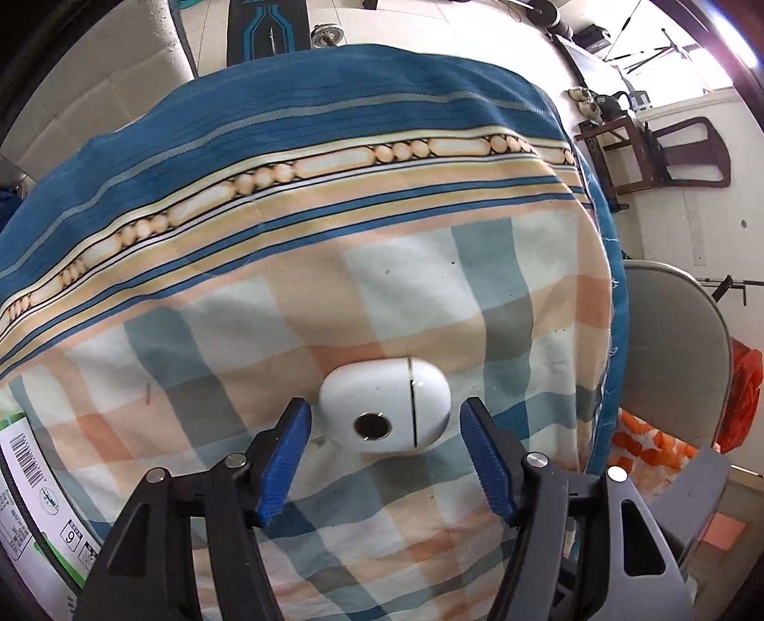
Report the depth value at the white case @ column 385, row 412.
In camera coordinates, the white case @ column 385, row 412 has a depth of 10.1 cm.
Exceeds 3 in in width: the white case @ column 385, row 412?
no
